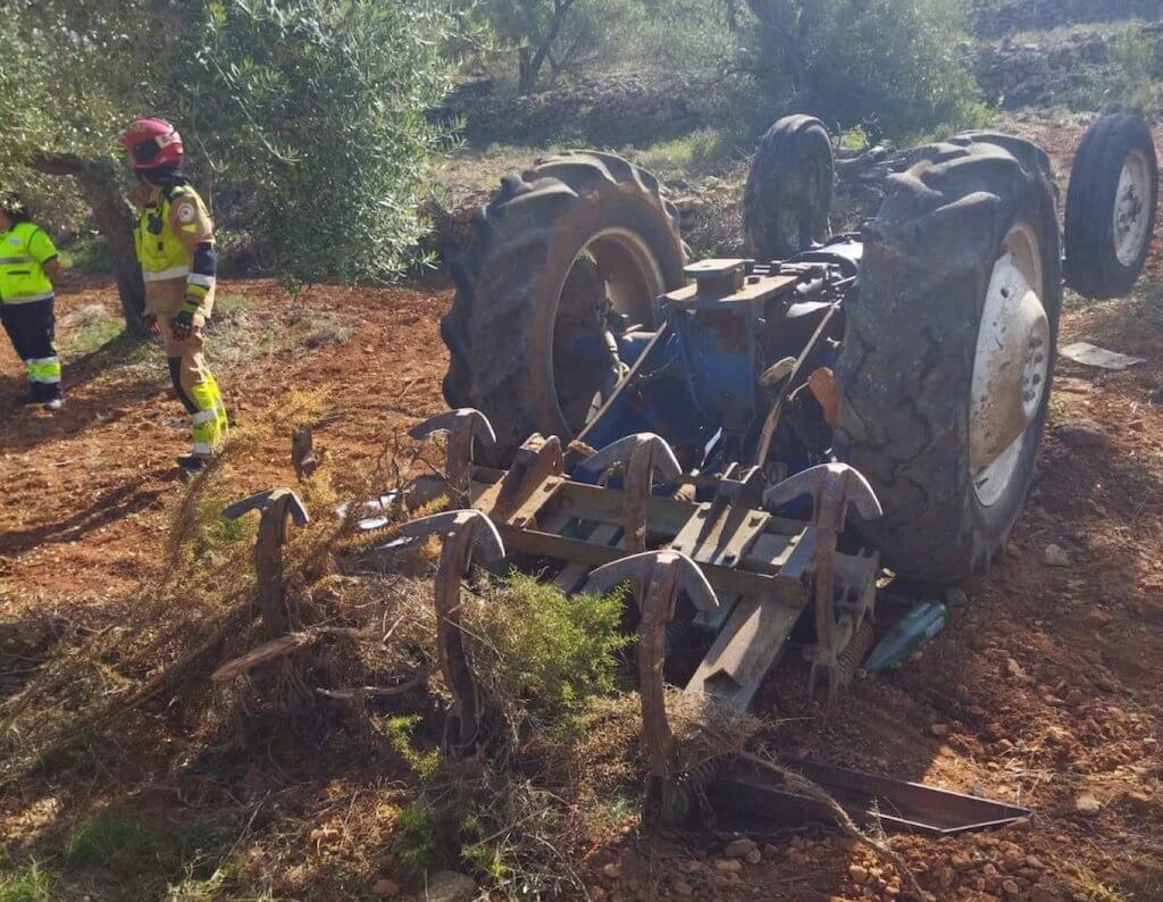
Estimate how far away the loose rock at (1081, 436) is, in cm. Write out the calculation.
Endpoints: (1054, 434), (1108, 434)
True size ≈ 27.3 cm
Size in pixels = 1108 − 1054 = 54 px
Focal length ≈ 1080 px
Distance from the camera = focal length × true size ÷ size in pixels = 1080 × 27.3 ÷ 54 = 546.0 cm
